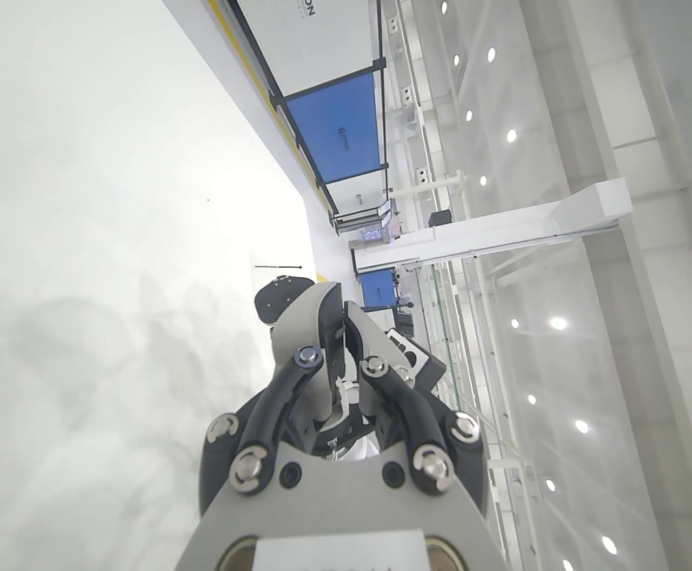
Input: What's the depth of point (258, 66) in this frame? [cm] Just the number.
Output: 184
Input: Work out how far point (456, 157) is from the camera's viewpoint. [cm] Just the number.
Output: 476
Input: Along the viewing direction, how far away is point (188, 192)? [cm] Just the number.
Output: 27
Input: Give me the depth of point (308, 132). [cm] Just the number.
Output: 243
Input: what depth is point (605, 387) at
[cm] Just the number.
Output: 276
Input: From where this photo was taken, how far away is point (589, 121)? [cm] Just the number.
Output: 255
